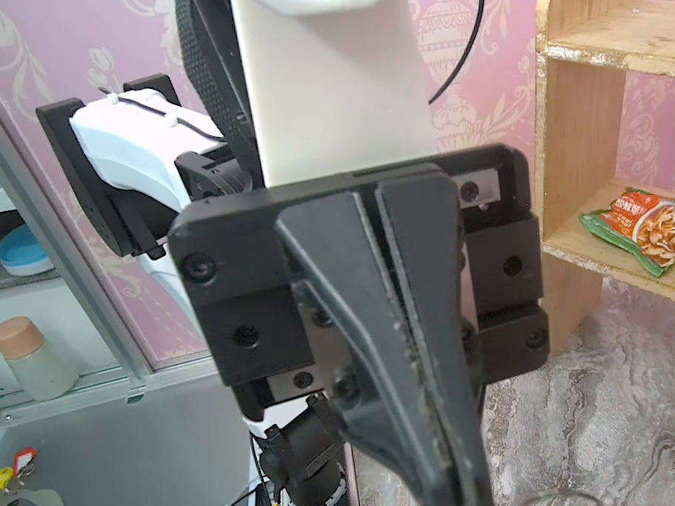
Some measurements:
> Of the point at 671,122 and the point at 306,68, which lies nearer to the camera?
The point at 306,68.
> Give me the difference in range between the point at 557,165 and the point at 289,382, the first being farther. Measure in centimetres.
37.9 cm.
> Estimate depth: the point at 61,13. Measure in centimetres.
68.5 cm.
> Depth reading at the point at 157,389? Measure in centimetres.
86.7 cm.
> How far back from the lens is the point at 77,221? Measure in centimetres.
79.0 cm.
